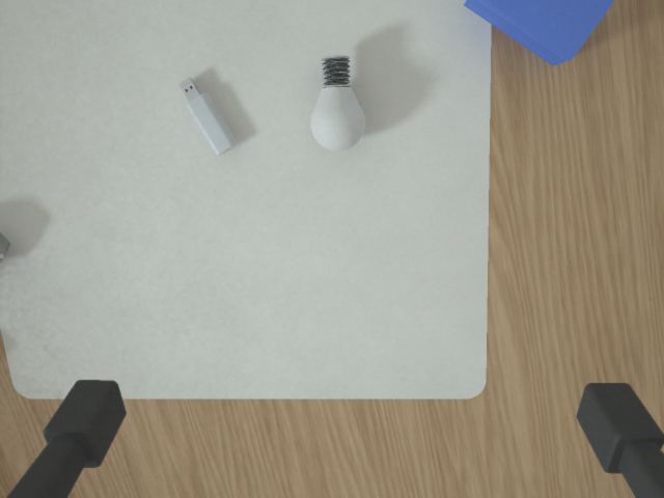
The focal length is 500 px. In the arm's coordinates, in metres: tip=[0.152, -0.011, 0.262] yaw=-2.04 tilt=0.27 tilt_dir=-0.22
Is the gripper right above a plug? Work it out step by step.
Plug: pixel (208, 117)
Spot straight below the gripper: (371, 218)
Offset right in the picture: about -0.099 m
Offset up in the picture: about 0.063 m
Picture right, in the arm's axes = (cos(yaw), sin(yaw)) = (cos(-2.04), sin(-2.04)) = (-0.452, -0.892)
Picture up, in the arm's axes = (-sin(yaw), cos(yaw)) = (0.892, -0.452)
Move = offset right * picture right + offset up * picture up = -0.099 * (-0.452, -0.892) + 0.063 * (0.892, -0.452) = (0.101, 0.060) m
Goal = tip + move = (0.152, -0.011) + (0.101, 0.060) = (0.253, 0.049) m
Distance to move = sqrt(0.101^2 + 0.060^2) = 0.117 m
Lined up (within 0.02 m)? 0.117 >= 0.02, so no
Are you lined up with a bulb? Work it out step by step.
Bulb: pixel (337, 108)
Spot straight below the gripper: (371, 218)
Offset right in the picture: about -0.018 m
Offset up in the picture: about 0.067 m
Picture right, in the arm's axes = (cos(yaw), sin(yaw)) = (cos(-2.04), sin(-2.04)) = (-0.452, -0.892)
Picture up, in the arm's axes = (-sin(yaw), cos(yaw)) = (0.892, -0.452)
Move = offset right * picture right + offset up * picture up = -0.018 * (-0.452, -0.892) + 0.067 * (0.892, -0.452) = (0.068, -0.014) m
Goal = tip + move = (0.152, -0.011) + (0.068, -0.014) = (0.220, -0.025) m
Distance to move = sqrt(0.068^2 + (-0.014)^2) = 0.069 m
Lined up (within 0.02 m)? 0.069 >= 0.02, so no
